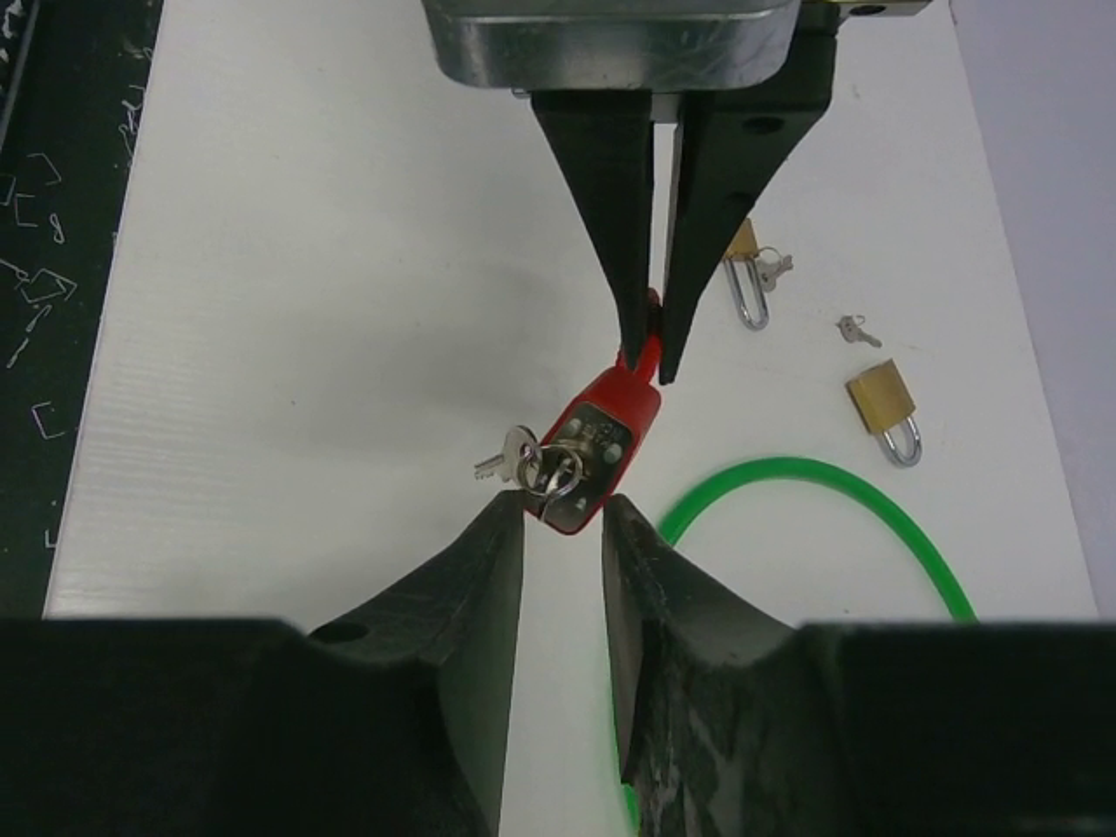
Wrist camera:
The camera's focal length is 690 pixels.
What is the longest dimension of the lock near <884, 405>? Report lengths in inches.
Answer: I'd say 3 inches.
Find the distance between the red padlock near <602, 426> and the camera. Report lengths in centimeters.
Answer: I'd estimate 15 centimeters.
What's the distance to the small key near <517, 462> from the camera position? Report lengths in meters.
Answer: 0.15 meters, roughly.
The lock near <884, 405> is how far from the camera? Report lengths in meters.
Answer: The camera is 0.45 meters from the lock near <884, 405>.
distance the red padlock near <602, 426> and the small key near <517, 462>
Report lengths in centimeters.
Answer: ~2 centimeters
